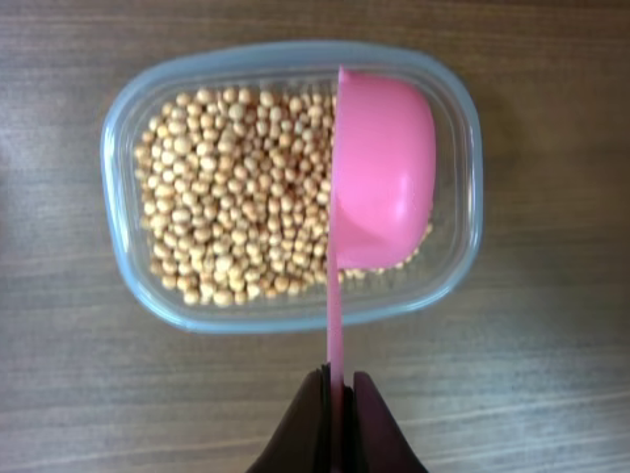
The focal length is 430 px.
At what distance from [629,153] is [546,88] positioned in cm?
7.2

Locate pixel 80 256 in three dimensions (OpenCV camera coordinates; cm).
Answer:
(-13.4, 1.2, 25.1)

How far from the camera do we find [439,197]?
209 mm

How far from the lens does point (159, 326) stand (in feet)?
0.855

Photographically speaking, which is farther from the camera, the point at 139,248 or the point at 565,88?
the point at 565,88

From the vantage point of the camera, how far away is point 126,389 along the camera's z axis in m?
0.266

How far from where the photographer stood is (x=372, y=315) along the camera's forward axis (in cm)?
19.5

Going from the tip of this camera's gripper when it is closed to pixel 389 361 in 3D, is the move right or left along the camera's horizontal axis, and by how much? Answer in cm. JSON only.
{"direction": "right", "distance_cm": 4.3}

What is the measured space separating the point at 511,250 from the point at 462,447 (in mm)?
141

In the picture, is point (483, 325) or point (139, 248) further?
point (483, 325)

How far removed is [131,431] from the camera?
270mm

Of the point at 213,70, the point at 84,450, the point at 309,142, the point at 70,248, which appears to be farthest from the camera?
the point at 84,450

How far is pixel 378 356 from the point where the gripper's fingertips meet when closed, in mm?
186

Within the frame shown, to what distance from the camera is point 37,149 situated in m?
0.241

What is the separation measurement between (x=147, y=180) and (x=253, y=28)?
113 mm

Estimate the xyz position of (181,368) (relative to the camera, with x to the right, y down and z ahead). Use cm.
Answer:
(-8.1, 8.1, 26.5)

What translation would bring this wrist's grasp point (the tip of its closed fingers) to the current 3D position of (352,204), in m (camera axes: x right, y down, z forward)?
(0.005, -0.044, 0.023)

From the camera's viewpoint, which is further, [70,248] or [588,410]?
[588,410]

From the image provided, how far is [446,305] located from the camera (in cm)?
27.0

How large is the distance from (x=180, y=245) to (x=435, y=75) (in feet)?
0.424

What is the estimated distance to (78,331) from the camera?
258 millimetres

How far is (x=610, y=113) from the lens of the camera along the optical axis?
257mm

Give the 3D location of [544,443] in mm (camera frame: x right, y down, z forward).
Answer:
(163, 147, 291)

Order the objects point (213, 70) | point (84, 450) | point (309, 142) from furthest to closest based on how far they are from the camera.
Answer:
point (84, 450) > point (309, 142) > point (213, 70)

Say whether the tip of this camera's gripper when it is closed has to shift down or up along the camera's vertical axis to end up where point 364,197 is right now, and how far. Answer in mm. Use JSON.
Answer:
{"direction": "up", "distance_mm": 45}

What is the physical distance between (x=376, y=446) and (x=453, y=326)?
0.749 feet

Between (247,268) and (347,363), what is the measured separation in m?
0.112
